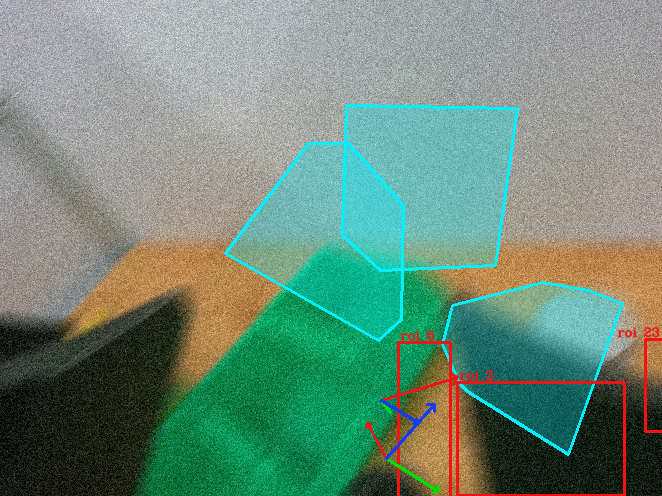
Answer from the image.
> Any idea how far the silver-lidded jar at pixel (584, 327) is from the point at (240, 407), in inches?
14.2 in
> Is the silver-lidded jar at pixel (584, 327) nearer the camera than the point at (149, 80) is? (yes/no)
yes
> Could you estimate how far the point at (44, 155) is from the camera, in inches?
32.3 in
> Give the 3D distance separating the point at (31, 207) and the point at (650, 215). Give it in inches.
37.8 in
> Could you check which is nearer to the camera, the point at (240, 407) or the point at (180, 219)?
the point at (240, 407)
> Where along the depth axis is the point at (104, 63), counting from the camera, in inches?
24.2 in
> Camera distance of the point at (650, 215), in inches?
18.1 in
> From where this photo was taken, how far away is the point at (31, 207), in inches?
32.2 in
